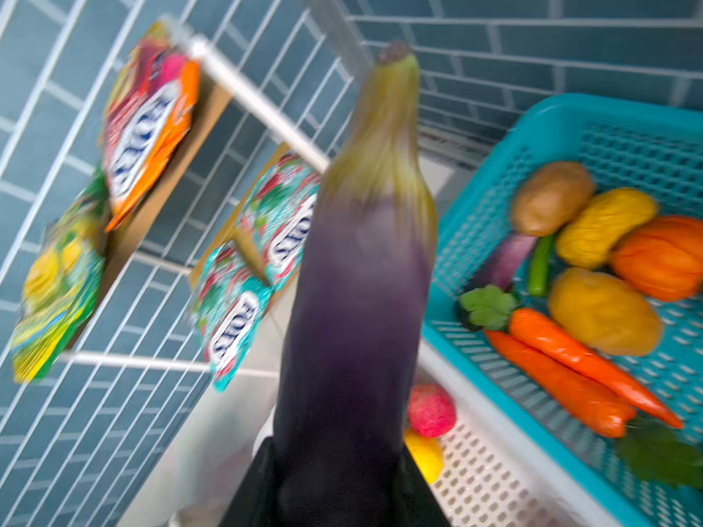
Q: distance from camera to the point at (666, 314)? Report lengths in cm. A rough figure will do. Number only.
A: 31
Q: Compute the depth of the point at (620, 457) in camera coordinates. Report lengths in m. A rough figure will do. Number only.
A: 0.27
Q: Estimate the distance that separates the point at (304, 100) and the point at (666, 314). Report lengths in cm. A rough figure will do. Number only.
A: 54
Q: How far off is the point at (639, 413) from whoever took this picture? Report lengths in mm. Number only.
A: 284
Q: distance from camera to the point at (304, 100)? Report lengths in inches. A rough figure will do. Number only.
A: 21
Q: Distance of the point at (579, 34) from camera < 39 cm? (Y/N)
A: Y.
